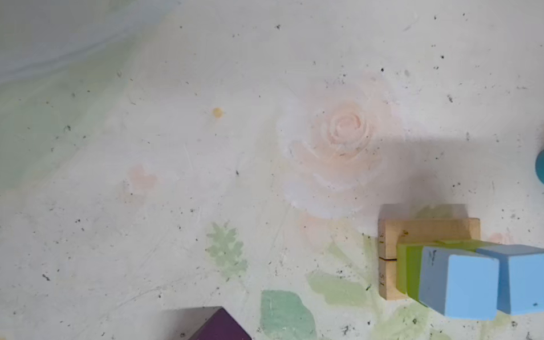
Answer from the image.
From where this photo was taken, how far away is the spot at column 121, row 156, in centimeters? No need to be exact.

26 centimeters

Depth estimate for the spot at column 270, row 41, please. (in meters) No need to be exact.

0.27 meters

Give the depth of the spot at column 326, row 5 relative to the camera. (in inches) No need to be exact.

11 inches

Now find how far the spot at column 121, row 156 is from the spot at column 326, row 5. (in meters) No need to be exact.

0.16 meters

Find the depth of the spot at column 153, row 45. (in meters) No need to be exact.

0.26 meters

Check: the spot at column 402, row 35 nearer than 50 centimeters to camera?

yes

